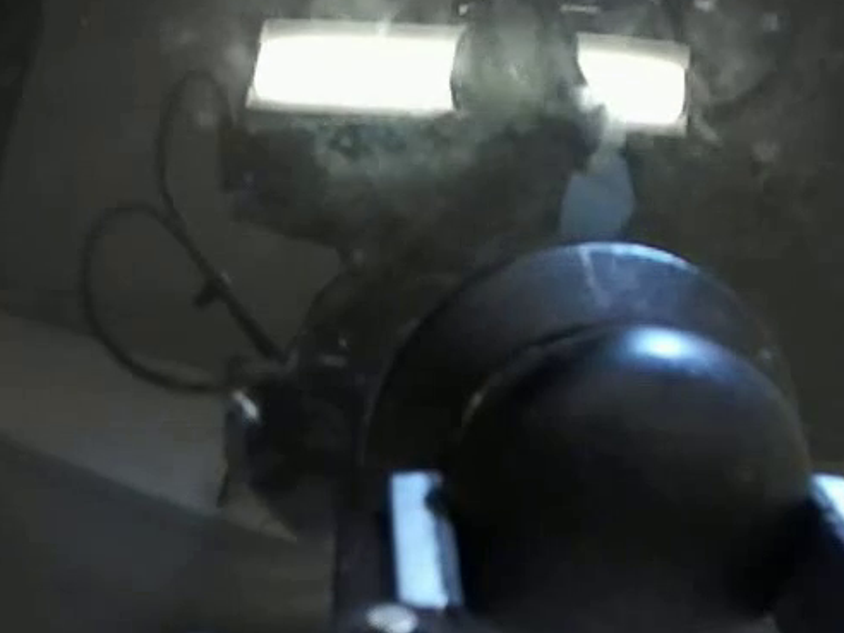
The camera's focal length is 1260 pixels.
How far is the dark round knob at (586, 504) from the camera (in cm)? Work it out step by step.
Physical size ≈ 4.2 cm
Opposite edges: (448, 504), (801, 504)
Size in pixels = 801 - 448 = 353 px
Distance = focal length · physical size / size in pixels = 1260 · 4.2 / 353 = 15.0 cm
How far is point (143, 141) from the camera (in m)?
0.194
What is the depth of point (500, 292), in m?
0.162
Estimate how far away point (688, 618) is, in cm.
15.1
